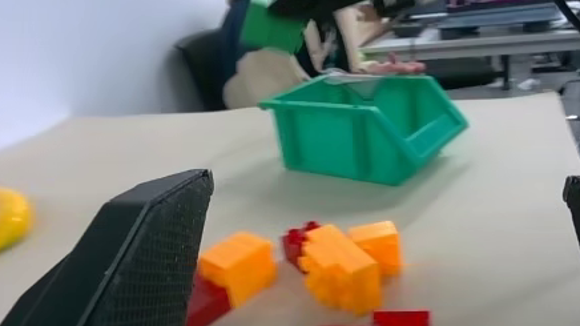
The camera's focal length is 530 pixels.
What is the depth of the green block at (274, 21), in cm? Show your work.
True span ≈ 4.0 cm
Edges: (246, 14), (303, 28)
Span in pixels = √((303 − 246)² + (28 − 14)²) = 59 px
Depth = focal length × true span ÷ span in pixels = 530 × 4.0 ÷ 59 = 35.9 cm
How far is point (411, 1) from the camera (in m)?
0.361
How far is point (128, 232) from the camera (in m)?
0.069
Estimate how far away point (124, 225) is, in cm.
7.1
